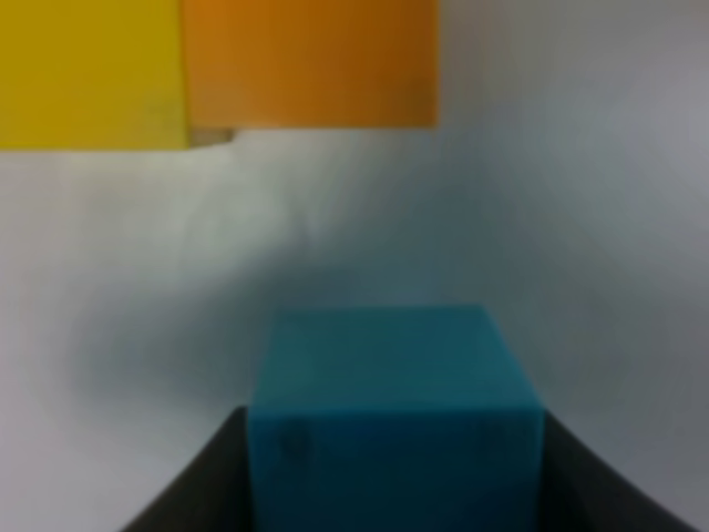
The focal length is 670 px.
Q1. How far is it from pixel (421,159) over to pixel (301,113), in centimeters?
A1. 5 cm

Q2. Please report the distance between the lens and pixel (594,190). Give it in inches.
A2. 6 in

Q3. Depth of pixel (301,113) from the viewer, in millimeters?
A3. 102 mm

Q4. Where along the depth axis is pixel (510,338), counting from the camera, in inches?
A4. 6 in

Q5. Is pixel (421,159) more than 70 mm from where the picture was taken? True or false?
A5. true

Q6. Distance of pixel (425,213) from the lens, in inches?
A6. 6 in

